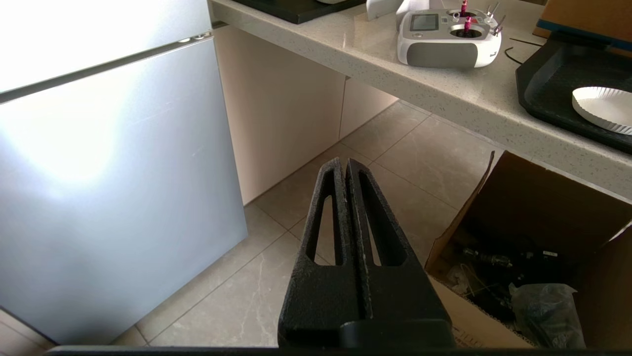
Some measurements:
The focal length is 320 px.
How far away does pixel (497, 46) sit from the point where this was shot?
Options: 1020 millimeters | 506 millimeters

506 millimeters

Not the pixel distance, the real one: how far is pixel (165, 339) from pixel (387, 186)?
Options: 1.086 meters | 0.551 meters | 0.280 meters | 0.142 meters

1.086 meters

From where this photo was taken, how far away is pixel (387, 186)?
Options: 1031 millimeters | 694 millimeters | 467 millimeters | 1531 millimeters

1531 millimeters

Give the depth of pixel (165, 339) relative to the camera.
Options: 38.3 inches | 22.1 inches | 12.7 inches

38.3 inches

